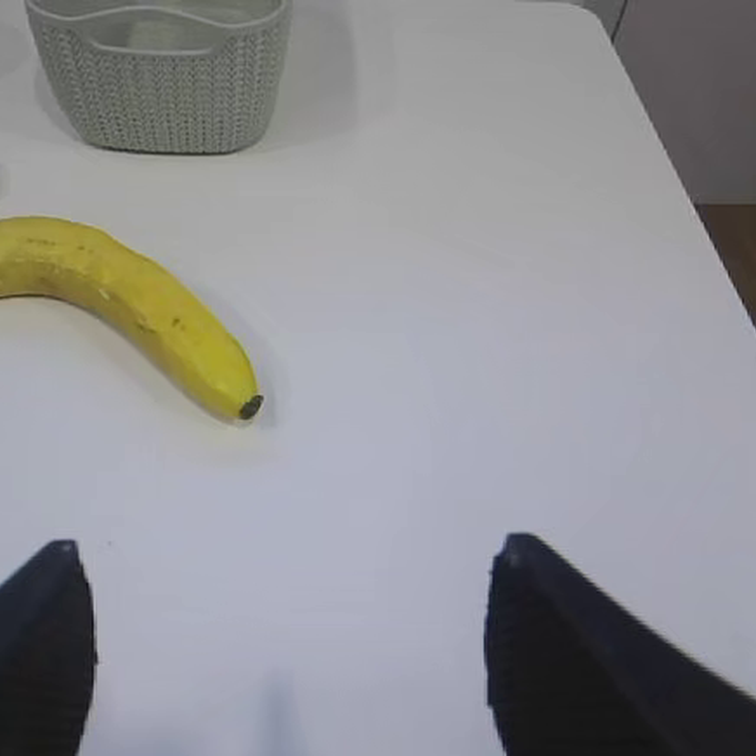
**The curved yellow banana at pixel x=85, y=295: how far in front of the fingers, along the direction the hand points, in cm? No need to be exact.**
31 cm.

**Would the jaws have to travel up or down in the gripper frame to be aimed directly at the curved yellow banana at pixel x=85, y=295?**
Down.

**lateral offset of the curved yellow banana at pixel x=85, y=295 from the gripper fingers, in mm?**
95 mm to the left.

